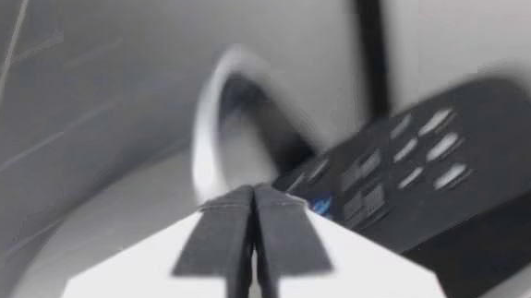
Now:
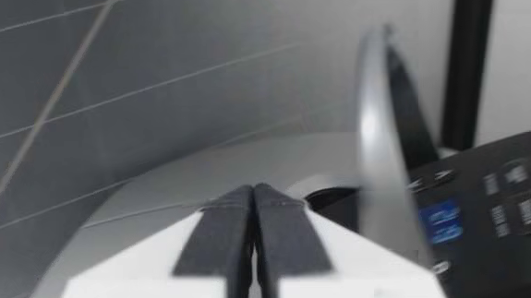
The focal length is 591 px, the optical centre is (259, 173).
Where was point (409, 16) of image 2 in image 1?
[297, 7]
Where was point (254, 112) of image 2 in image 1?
[172, 127]
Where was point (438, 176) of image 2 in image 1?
[310, 175]
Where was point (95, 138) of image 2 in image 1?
[29, 186]
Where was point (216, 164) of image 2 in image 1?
[139, 188]
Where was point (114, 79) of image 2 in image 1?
[30, 132]
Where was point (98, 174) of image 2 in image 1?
[40, 216]
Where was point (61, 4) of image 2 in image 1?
out of view
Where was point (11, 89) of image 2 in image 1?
out of view
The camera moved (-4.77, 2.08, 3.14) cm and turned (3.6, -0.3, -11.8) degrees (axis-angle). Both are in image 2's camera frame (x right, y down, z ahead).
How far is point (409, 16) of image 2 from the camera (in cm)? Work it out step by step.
Match in image 1: (297, 7)
Lens distortion: small
Corrected for the turn = (297, 7) rotated by (-3.6, 0.3, 11.8) degrees = (328, 57)
Shift in x = 328 − 409 = -81 px
Pixels from centre = 328 − 259 = 69 px
Depth = (focal length × move right − pixels from centre × move ahead) ÷ shift = (591 × (-4.77) − 69 × 3.14) ÷ (-81) = (-2819.07 − 216.66) ÷ (-81) = -3035.73 ÷ (-81) = 37.5 cm
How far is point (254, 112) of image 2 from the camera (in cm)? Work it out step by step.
Match in image 1: (172, 127)
Lens distortion: small
Corrected for the turn = (172, 127) rotated by (-3.6, 0.3, 11.8) degrees = (183, 148)
Shift in x = 183 − 254 = -71 px
Pixels from centre = 183 − 259 = -76 px
Depth = (focal length × move right − pixels from centre × move ahead) ÷ shift = (591 × (-4.77) − (-76) × 3.14) ÷ (-71) = (-2819.07 − (-238.64)) ÷ (-71) = -2580.43 ÷ (-71) = 36.3 cm
